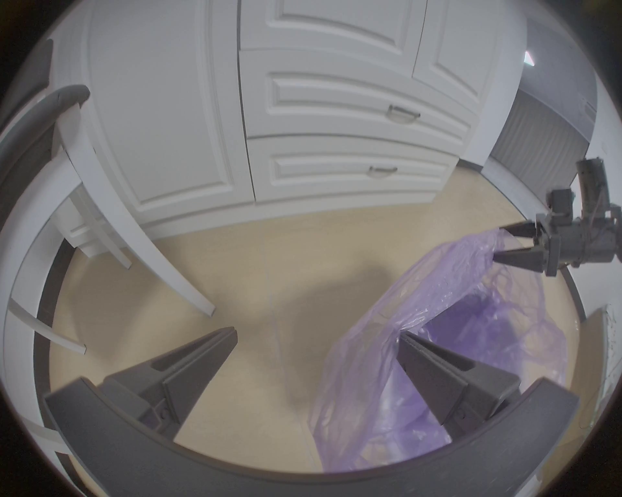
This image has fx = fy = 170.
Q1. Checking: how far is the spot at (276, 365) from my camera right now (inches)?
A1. ~11.5 inches.

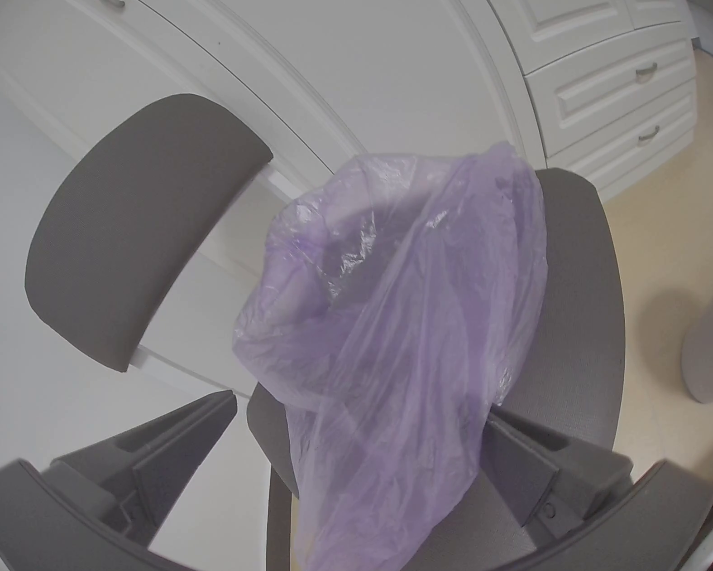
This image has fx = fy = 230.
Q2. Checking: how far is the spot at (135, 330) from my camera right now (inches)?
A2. ~8.0 inches.

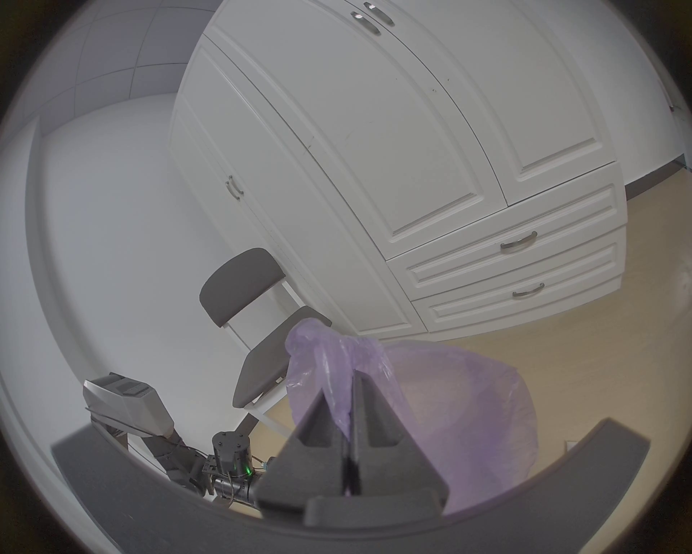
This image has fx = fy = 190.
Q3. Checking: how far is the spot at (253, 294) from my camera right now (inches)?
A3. ~30.3 inches.

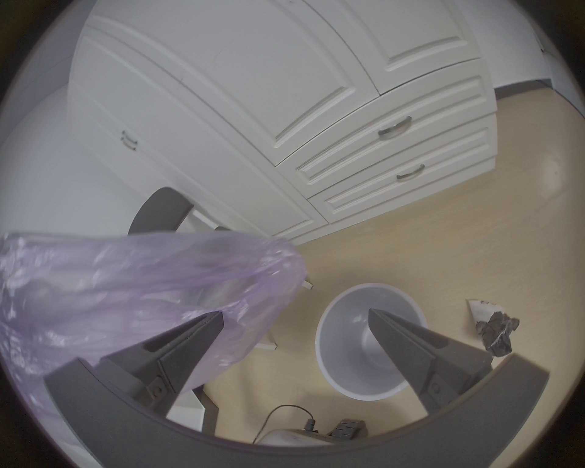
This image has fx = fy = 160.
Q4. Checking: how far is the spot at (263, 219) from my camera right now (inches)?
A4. ~31.0 inches.

